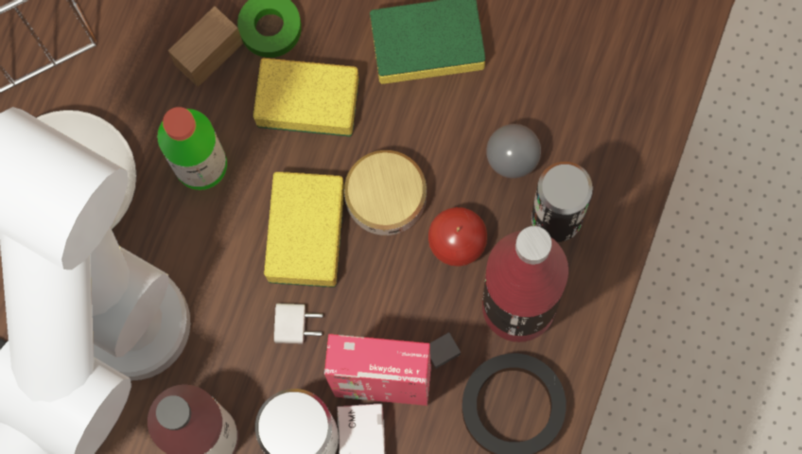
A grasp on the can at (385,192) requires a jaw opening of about 0.3 feet.
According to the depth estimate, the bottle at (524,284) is 5.1 feet from the camera.
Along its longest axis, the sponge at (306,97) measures 0.3 feet.
